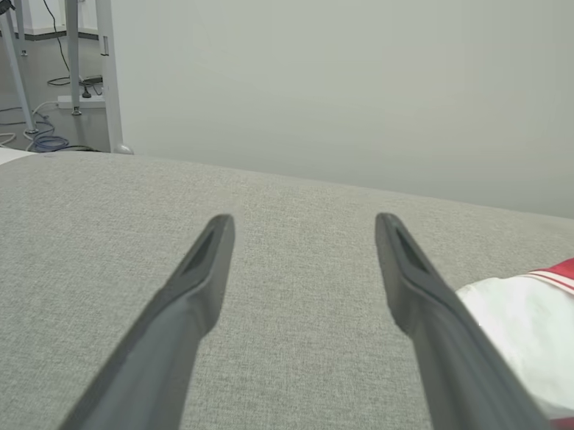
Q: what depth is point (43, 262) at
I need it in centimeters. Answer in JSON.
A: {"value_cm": 28.2}
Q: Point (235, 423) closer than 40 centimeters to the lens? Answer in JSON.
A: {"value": true}
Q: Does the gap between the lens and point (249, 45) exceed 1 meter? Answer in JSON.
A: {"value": false}
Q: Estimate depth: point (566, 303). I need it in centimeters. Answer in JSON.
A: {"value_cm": 25.1}
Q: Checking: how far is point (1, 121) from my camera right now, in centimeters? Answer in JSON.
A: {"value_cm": 134.8}
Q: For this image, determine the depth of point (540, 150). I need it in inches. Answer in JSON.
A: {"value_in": 25.7}
